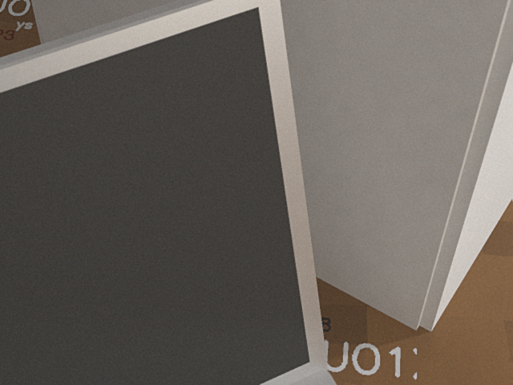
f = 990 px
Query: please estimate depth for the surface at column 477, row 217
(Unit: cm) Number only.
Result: 46.1
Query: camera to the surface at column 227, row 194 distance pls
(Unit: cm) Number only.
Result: 40.0
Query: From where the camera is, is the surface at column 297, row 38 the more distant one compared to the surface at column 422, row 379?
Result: no
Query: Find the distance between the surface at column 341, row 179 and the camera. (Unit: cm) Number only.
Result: 45.2
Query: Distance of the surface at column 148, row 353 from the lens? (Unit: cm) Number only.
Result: 42.3
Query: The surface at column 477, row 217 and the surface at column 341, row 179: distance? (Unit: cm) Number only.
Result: 6.8
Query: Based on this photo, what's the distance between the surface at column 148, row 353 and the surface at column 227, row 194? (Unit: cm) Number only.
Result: 8.0
